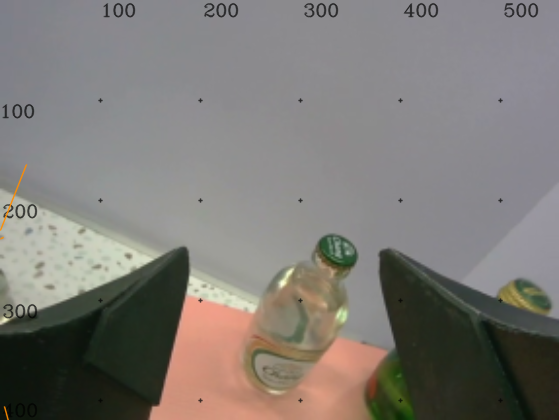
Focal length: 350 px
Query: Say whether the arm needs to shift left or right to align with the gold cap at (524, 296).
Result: Right.
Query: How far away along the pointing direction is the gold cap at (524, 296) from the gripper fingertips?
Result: About 1.8 cm.
